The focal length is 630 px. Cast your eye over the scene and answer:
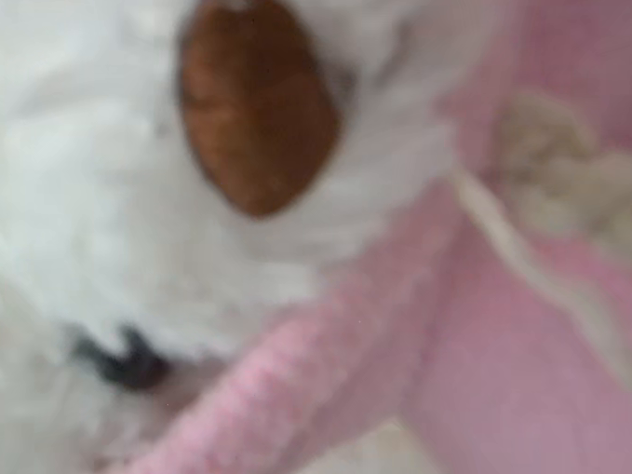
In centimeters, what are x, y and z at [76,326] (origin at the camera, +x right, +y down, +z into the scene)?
(-2.2, 0.8, 5.6)

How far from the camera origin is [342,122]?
2.36 inches

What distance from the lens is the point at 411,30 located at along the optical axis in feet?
0.200

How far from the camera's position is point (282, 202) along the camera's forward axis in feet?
0.192

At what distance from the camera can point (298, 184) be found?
59 mm

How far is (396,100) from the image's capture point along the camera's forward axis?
62 mm

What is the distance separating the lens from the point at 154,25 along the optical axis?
51mm

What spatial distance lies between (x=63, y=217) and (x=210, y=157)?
0.54 inches

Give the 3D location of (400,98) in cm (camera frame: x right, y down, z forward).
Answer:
(0.7, -1.2, 6.2)

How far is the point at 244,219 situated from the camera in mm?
57

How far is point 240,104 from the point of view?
0.053 metres

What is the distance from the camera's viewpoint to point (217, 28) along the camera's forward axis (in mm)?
52

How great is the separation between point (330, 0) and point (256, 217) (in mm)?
19

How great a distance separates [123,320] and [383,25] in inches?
1.35

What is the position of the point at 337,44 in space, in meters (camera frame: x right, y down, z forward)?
(0.002, -0.016, 0.057)
